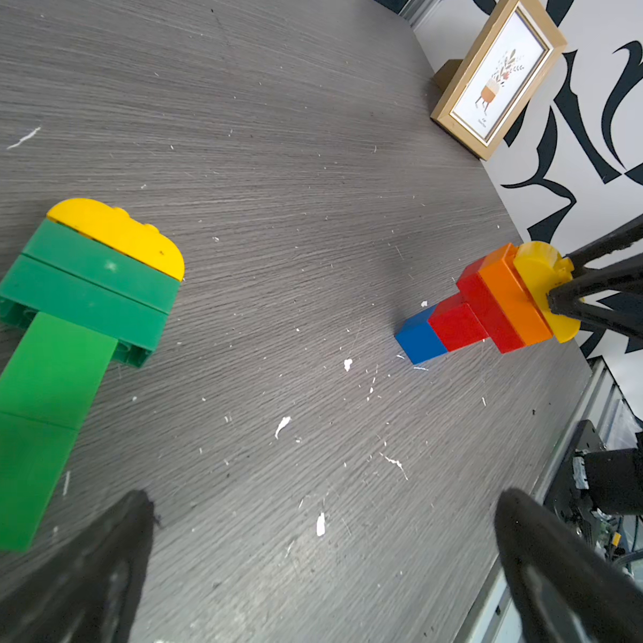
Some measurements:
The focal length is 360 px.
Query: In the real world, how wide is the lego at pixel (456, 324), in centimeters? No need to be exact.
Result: Around 4 centimeters, I'd say.
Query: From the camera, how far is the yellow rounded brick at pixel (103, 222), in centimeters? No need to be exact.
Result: 17 centimeters.
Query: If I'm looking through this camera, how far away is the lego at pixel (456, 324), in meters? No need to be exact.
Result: Close to 0.28 meters.
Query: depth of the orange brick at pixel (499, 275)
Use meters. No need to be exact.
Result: Roughly 0.25 meters.
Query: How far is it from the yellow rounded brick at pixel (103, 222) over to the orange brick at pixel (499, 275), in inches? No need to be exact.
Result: Somewhere around 9 inches.
